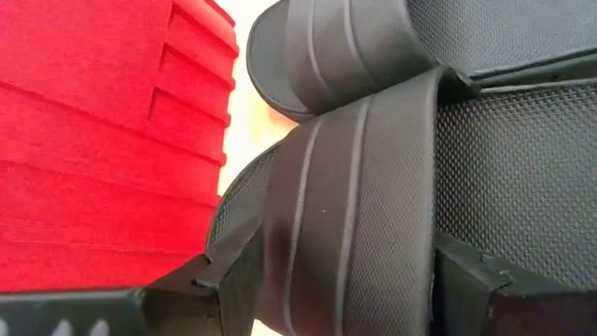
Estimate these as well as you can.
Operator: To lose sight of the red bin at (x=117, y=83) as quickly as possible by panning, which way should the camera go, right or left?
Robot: Right.
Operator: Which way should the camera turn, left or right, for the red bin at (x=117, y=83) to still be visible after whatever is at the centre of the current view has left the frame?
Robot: Left.
